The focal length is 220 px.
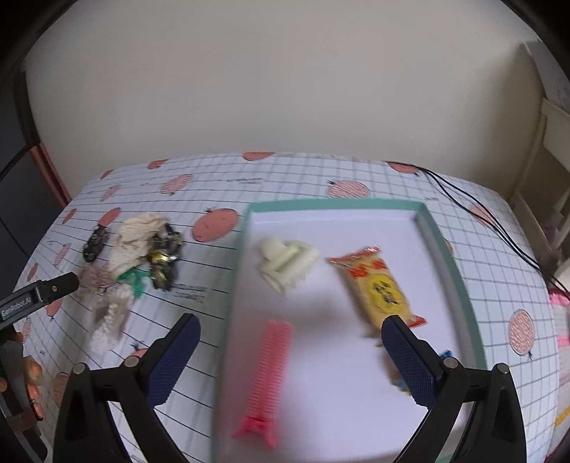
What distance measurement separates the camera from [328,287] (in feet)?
0.70

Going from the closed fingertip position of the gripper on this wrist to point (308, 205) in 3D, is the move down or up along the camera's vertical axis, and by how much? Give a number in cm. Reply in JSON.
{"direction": "up", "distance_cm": 9.2}

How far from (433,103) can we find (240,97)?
0.40 meters

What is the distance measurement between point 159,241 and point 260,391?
21.7cm

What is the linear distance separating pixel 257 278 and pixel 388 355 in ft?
0.50

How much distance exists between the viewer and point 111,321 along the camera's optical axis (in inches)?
6.65

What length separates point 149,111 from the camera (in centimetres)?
42.3

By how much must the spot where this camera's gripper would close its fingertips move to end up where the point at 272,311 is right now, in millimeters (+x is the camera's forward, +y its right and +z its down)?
(73, -16, 22)

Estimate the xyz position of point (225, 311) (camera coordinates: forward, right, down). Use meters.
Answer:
(0.209, -0.064, 0.061)

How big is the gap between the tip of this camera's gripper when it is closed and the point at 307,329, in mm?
70

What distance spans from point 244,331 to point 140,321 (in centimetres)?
13.2

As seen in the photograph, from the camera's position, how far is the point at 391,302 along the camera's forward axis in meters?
0.17

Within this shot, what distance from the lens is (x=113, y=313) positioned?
0.17m

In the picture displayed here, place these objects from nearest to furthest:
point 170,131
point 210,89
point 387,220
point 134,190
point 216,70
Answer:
point 387,220 < point 216,70 < point 210,89 < point 134,190 < point 170,131

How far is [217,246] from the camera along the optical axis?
0.872 ft

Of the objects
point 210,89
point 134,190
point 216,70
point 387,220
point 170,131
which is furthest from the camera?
point 170,131

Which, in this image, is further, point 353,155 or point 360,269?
point 353,155

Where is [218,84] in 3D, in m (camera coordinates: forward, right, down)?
(0.360, -0.154, -0.365)

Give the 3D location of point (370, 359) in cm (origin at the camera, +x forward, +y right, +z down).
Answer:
(16.5, 7.1, 9.4)

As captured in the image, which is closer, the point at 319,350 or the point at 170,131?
the point at 319,350

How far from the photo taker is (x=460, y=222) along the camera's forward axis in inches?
10.26

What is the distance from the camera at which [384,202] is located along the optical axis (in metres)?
0.26

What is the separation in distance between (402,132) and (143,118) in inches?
26.37

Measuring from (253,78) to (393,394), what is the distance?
541 millimetres

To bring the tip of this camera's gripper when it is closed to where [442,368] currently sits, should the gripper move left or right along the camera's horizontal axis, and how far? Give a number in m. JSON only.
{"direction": "right", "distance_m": 0.055}

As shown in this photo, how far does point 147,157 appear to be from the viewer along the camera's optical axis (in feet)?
1.76

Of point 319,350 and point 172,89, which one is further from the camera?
point 172,89
